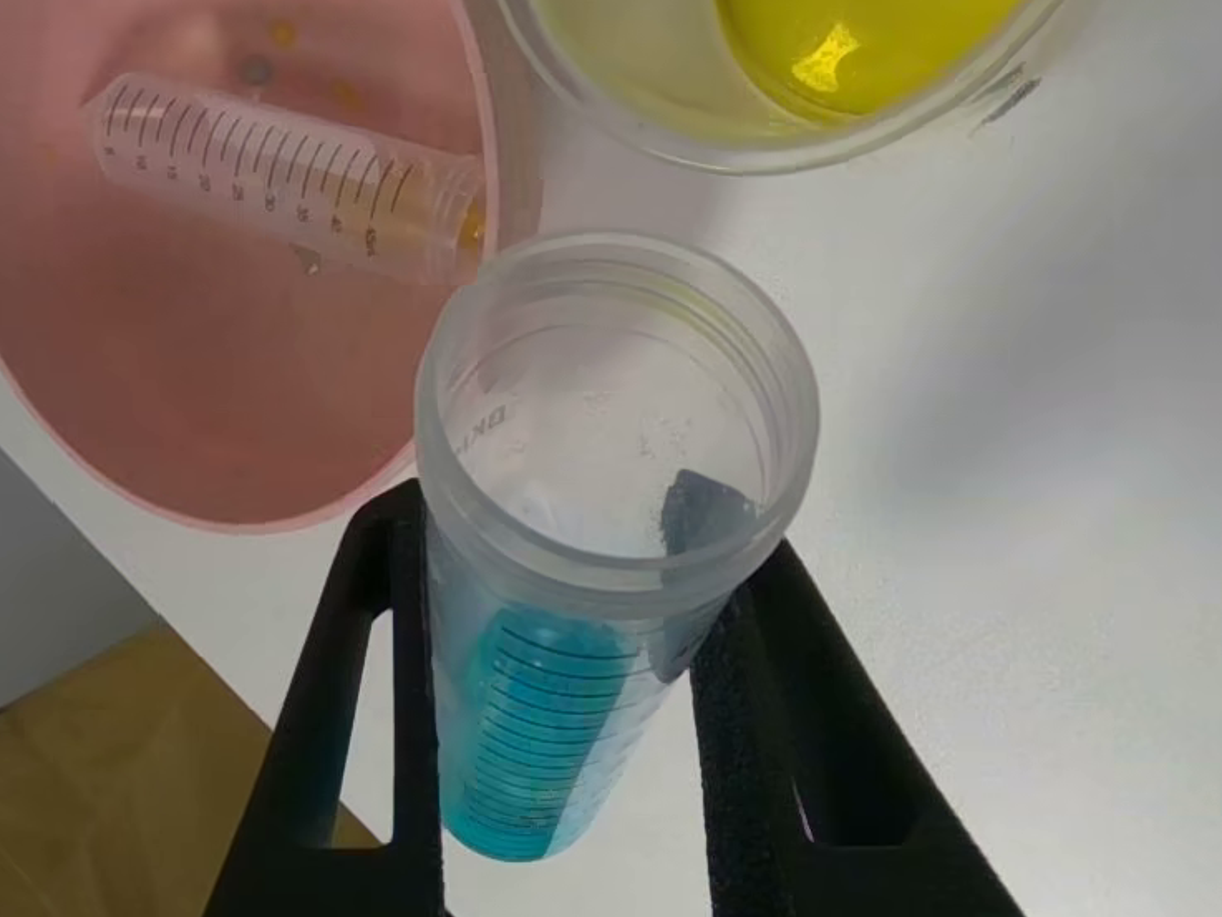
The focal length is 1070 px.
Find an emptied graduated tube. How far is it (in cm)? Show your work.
Location: (363, 196)
Edge pixels: (270, 235), (300, 114)
Apparent span = sqrt((300 - 270)^2 + (235 - 114)^2) = 125 px
Actual span: about 2.7 cm
Distance = focal length * actual span / apparent span = 1070 * 2.7 / 125 = 23.1 cm
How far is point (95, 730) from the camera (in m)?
1.66
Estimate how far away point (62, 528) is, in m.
0.64
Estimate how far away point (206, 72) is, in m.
0.27
